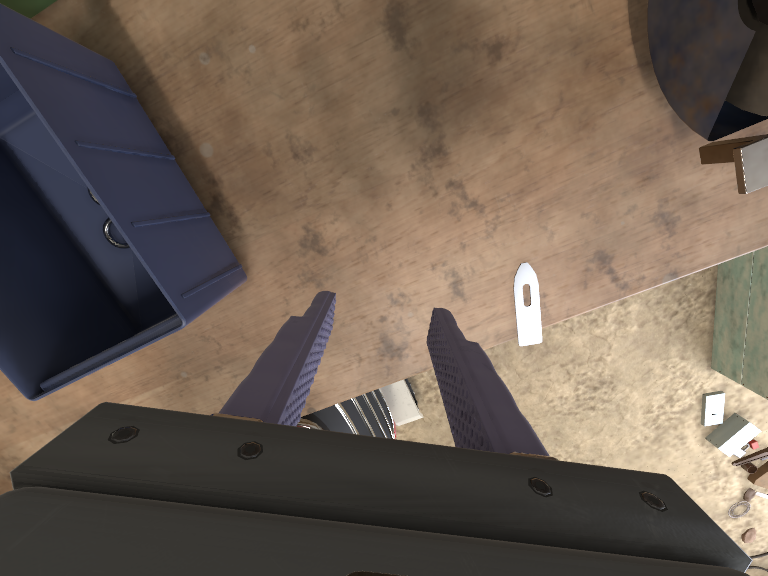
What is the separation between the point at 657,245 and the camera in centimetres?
34.7

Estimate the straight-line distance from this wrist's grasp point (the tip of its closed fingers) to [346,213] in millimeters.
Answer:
167

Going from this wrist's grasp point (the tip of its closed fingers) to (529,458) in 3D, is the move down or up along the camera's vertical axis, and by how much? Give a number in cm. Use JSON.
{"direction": "down", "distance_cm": 2.0}

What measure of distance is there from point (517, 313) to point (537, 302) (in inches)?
0.94

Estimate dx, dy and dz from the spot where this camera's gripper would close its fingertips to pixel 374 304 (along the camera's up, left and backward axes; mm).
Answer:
(0, 9, -161)

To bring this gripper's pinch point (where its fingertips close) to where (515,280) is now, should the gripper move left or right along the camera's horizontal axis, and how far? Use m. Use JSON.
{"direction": "right", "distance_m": 0.140}

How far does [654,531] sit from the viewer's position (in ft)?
0.206

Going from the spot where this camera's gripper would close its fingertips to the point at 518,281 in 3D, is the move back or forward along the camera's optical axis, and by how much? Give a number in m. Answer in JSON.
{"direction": "forward", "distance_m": 0.150}

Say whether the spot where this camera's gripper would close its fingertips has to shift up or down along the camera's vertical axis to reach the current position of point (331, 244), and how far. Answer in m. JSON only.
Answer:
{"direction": "up", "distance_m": 0.064}

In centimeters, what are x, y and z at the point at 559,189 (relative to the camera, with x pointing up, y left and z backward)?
(9.7, -17.3, -33.3)

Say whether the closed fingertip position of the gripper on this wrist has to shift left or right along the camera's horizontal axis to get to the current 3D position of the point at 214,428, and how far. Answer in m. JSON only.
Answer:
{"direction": "left", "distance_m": 0.034}

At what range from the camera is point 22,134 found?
1.048ft

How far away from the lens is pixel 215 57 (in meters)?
0.303

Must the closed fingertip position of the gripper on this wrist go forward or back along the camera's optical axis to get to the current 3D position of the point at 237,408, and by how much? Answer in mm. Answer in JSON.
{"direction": "back", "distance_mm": 115}

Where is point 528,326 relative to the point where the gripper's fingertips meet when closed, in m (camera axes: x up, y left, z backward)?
(-0.024, -0.160, -0.164)

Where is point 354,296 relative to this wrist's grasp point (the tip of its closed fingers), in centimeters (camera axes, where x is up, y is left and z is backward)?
(0.9, 3.1, -15.9)

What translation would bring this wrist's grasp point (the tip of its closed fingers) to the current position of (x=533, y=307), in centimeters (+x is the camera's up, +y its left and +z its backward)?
(-0.3, -16.3, -15.8)

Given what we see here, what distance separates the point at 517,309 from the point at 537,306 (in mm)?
21

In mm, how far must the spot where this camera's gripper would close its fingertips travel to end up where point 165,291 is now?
155

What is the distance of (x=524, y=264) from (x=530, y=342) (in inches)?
3.57
